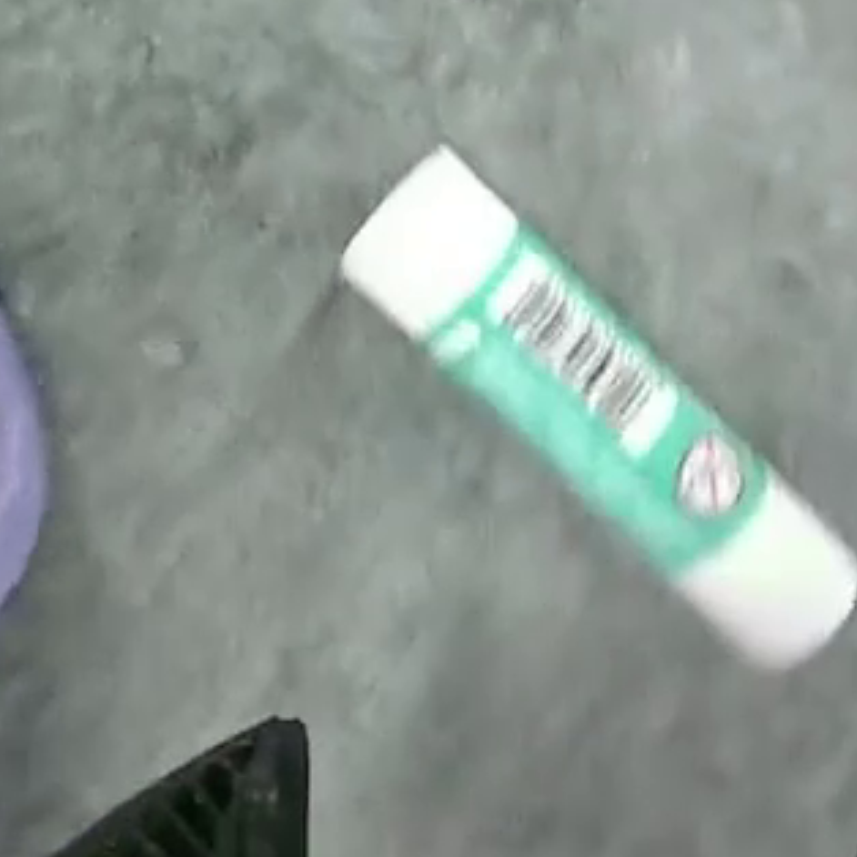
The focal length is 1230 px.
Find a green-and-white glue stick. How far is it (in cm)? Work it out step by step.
Location: (601, 405)
Edges: (385, 199), (829, 639)
Size in pixels = √((829 - 385)² + (639 - 199)²) = 625 px
Physical size ≈ 8.4 cm
Depth = focal length × physical size / size in pixels = 1230 × 8.4 / 625 = 16.5 cm
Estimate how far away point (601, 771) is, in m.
0.184
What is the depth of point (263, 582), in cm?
16.8
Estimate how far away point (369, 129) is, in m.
0.162
